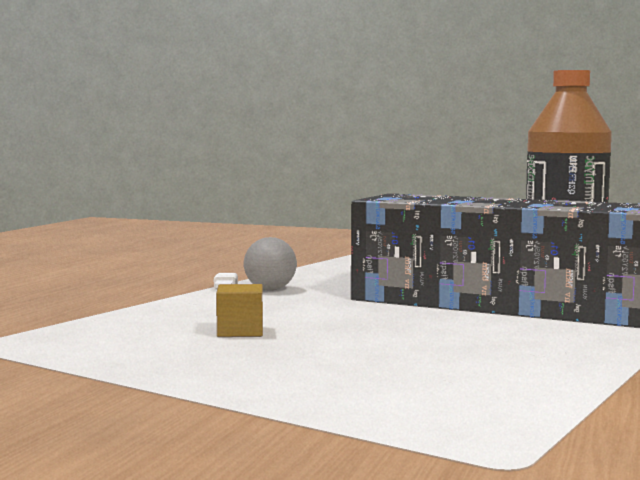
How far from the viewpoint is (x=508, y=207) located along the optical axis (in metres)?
0.590

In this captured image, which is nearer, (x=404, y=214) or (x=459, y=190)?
(x=404, y=214)

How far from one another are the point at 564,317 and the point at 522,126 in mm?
3581

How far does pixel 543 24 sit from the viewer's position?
3.979 metres

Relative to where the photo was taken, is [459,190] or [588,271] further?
[459,190]

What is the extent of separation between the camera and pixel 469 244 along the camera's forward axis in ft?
1.979

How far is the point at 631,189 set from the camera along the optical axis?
4.060 metres

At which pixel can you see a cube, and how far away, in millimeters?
(239,310), 534 millimeters

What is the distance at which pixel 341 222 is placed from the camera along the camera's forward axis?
4.127 meters

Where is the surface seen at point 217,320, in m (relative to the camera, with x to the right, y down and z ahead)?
(-0.060, 0.047, 0.534)

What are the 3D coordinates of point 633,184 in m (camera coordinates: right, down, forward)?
(1.399, -0.248, 4.057)

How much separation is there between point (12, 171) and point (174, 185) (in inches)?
29.34

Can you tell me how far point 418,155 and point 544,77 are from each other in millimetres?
647

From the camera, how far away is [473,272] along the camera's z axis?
0.604 m

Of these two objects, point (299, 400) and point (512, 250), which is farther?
point (512, 250)

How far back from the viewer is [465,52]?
13.146 feet

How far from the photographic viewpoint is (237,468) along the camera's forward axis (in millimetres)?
338

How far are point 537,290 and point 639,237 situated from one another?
0.235 ft
